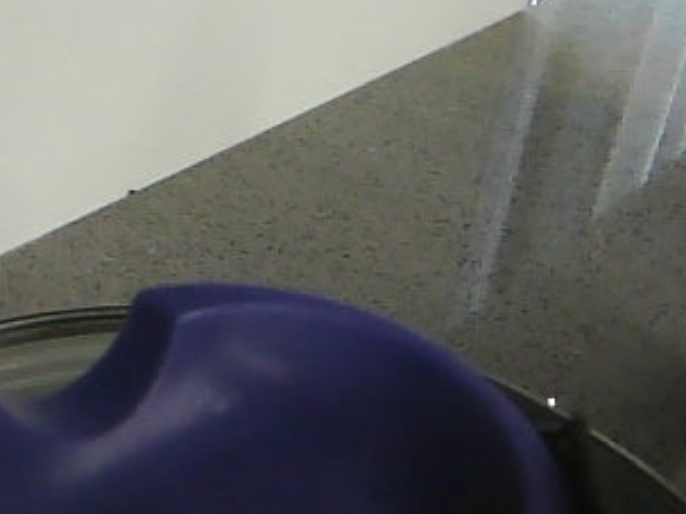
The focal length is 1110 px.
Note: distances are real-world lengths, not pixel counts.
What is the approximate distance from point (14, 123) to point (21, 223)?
0.050 meters

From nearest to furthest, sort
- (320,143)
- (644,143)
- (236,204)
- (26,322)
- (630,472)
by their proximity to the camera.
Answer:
(630,472), (26,322), (236,204), (320,143), (644,143)

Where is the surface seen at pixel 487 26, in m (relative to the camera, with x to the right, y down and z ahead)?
(0.092, -0.148, 0.716)

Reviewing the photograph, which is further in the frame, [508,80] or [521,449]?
[508,80]

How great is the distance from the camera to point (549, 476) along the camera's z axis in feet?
0.364

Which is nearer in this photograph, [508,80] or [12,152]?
[12,152]

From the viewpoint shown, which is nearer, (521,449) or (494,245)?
(521,449)

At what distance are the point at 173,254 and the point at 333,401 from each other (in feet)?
1.198

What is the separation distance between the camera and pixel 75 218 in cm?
49.0

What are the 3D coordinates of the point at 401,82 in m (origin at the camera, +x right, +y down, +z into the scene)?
(0.034, -0.100, 0.639)

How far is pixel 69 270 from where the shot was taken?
1.511 ft

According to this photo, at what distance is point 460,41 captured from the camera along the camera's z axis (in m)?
0.694

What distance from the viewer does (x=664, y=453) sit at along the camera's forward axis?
16.81 inches

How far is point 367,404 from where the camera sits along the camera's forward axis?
12.2 cm

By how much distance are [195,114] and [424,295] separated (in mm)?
140

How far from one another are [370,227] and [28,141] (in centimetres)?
16.2

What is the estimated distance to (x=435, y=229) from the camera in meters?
0.525

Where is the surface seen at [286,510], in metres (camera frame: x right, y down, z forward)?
(-0.006, 0.025, 0.113)

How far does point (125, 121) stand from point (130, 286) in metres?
0.078

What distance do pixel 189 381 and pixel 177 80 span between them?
0.398 m

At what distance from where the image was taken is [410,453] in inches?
4.67

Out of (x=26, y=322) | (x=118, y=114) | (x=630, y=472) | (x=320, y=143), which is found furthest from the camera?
(x=320, y=143)

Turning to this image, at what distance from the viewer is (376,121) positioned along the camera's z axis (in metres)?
0.599
